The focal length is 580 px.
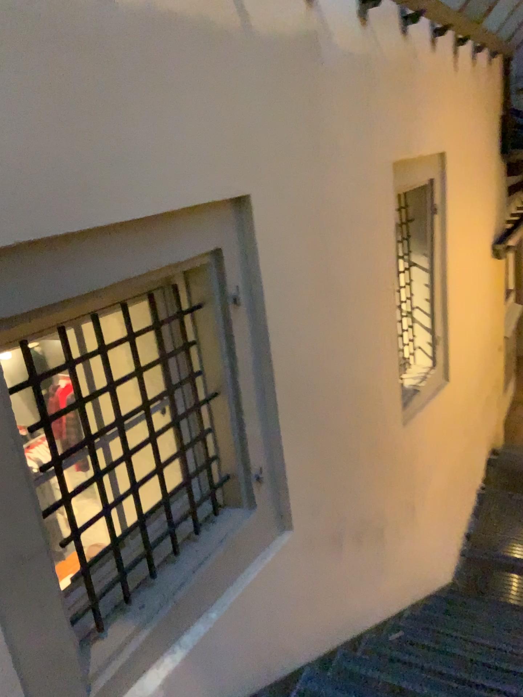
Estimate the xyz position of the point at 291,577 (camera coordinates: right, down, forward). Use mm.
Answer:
(129, 978, 2398)

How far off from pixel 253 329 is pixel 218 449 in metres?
0.46

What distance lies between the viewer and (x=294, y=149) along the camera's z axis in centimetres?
225

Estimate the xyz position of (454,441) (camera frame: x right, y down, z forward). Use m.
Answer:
(1.66, 0.86, 4.95)

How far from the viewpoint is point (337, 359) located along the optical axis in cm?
272

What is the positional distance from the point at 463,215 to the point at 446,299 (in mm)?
707

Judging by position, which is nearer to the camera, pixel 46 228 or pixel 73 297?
pixel 46 228

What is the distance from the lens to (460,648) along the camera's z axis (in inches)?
109

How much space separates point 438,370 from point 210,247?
306cm

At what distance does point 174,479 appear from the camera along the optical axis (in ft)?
6.97

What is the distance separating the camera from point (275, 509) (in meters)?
2.32

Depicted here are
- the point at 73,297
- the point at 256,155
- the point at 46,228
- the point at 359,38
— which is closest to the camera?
the point at 46,228

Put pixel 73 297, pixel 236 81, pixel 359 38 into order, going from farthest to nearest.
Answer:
pixel 359 38 → pixel 236 81 → pixel 73 297

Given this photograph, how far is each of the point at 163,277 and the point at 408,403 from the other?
2.60 m

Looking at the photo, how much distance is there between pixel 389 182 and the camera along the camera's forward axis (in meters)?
3.27

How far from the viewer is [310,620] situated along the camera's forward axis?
2.56 m

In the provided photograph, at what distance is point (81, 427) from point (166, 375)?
0.42 meters

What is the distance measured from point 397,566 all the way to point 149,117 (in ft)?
10.5

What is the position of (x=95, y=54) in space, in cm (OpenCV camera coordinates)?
(-39, -67, 135)

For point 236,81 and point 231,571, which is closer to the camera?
point 236,81

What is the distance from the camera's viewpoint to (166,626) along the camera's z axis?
1.74m

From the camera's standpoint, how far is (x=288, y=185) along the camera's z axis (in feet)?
7.31

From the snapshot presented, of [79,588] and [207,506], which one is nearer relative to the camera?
[79,588]
